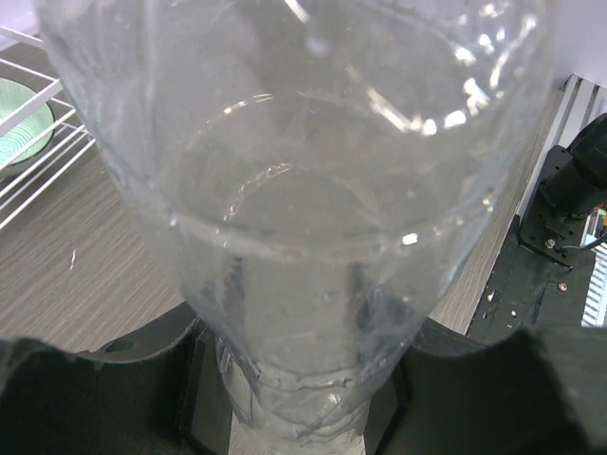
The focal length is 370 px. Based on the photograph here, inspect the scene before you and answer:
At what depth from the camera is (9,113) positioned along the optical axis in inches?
15.07

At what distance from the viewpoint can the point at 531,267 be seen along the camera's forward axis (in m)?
0.434

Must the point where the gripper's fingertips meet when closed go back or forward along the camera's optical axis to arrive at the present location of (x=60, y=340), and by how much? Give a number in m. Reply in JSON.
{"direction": "forward", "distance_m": 0.183}

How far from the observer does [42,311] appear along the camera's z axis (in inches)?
13.52

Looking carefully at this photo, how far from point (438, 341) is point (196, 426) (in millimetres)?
54

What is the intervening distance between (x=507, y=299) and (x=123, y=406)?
1.445 feet

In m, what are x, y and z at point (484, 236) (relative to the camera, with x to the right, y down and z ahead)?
(0.218, 0.008, 0.450)

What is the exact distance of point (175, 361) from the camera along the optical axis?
67 mm

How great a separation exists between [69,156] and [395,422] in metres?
0.473

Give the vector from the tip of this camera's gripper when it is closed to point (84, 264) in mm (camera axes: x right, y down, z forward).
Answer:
(-217, 17, 222)

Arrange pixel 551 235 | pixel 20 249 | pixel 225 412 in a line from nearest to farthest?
pixel 225 412 < pixel 20 249 < pixel 551 235

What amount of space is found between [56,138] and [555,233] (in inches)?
24.00

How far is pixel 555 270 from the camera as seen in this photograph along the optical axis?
435mm

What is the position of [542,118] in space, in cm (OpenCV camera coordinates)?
(37.7, -17.6, 58.3)

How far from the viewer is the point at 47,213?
39.4 centimetres

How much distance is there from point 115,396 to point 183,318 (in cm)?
4.1

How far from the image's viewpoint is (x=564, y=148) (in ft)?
1.734

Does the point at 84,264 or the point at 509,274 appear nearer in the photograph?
the point at 84,264

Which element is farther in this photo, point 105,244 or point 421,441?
point 105,244

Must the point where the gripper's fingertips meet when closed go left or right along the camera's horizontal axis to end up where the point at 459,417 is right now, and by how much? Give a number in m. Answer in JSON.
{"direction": "right", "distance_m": 0.026}

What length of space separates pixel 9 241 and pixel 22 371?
43.5cm

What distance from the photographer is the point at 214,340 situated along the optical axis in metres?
0.095

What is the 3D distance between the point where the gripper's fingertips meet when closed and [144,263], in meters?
0.281

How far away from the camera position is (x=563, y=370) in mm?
34

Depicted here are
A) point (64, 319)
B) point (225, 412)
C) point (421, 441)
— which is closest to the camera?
point (421, 441)

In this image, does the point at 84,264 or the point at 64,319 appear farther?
the point at 84,264

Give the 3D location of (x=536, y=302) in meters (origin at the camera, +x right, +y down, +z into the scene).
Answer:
(0.259, 0.082, 0.412)
